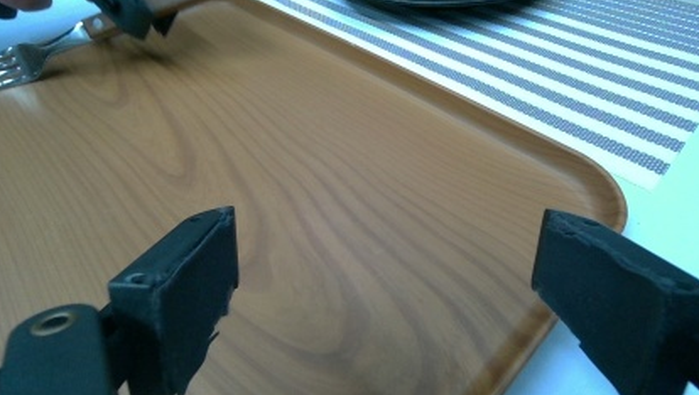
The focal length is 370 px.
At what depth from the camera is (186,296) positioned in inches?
2.68

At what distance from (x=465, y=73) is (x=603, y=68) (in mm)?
93

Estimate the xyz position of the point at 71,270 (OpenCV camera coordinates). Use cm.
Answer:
(-12.3, 3.3, 16.1)

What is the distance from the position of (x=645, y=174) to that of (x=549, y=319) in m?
0.110

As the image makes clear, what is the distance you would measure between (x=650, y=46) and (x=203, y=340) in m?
0.339

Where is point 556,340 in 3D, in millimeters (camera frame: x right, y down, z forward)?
(75, 52, 132)

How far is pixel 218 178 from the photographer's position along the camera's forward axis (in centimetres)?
19.3

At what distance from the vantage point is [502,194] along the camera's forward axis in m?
0.174

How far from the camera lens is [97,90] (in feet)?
0.839

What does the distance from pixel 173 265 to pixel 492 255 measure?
127mm

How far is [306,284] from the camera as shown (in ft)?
0.493

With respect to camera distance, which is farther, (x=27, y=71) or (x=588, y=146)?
(x=27, y=71)

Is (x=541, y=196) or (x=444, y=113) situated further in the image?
(x=444, y=113)

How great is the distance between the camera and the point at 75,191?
19.3cm

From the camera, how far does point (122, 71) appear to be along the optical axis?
10.68 inches

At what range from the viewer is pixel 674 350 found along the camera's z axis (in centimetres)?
6.1

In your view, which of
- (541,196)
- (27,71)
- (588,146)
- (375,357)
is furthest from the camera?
(27,71)

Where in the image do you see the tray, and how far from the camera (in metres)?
(330, 164), 0.195 metres
